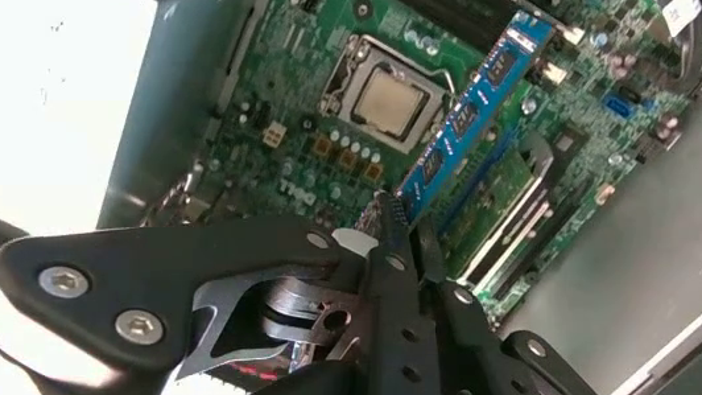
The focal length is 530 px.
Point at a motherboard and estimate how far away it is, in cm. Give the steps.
Location: (368, 50)
Opposite edges: (242, 40), (629, 171)
Span in pixels = sqrt((629 - 242)^2 + (171 - 40)^2) = 409 px
Physical span: about 25.5 cm
Distance = focal length * physical span / span in pixels = 530 * 25.5 / 409 = 33.0 cm
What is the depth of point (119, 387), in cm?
7.0
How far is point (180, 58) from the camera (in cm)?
22.2
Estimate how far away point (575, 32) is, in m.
0.273
